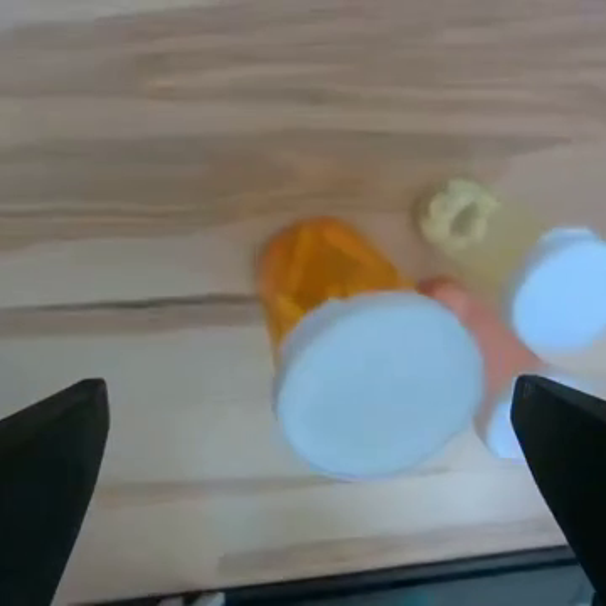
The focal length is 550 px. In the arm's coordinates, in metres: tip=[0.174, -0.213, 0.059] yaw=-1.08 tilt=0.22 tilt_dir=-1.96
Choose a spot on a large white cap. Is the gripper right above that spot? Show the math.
Large white cap: at (366, 371)
Where the gripper would land: (311, 402)
Gap right in the picture ≈ 0.011 m
Gap up in the picture ≈ 0.006 m
Picture right, in the arm's axes = (cos(yaw), sin(yaw)) = (cos(-1.08), sin(-1.08)) = (0.471, -0.882)
Picture up, in the arm's axes = (-sin(yaw), cos(yaw)) = (0.882, 0.471)
Move = gap right × picture right + gap up × picture up = 0.011 × (0.471, -0.882) + 0.006 × (0.882, 0.471) = (0.010, -0.007) m
Target = tip + move = (0.174, -0.213) + (0.010, -0.007) = (0.184, -0.220) m
Length of the move = √(0.010² + (-0.007)²) = 0.012 m
Lined up (within 0.02 m)? 0.012 < 0.02, so yes
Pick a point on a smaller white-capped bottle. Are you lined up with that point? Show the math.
Smaller white-capped bottle: at (566, 295)
Where the gripper would land: (311, 402)
Gap right in the picture ≈ 0.055 m
Gap up in the picture ≈ 0.016 m
Picture right, in the arm's axes = (cos(yaw), sin(yaw)) = (cos(-1.08), sin(-1.08)) = (0.471, -0.882)
Picture up, in the arm's axes = (-sin(yaw), cos(yaw)) = (0.882, 0.471)
Move = gap right × picture right + gap up × picture up = 0.055 × (0.471, -0.882) + 0.016 × (0.882, 0.471) = (0.040, -0.041) m
Target = tip + move = (0.174, -0.213) + (0.040, -0.041) = (0.214, -0.254) m
Length of the move = √(0.040² + (-0.041)²) = 0.057 m
Lined up (within 0.02 m)? 0.057 ≥ 0.02, so no
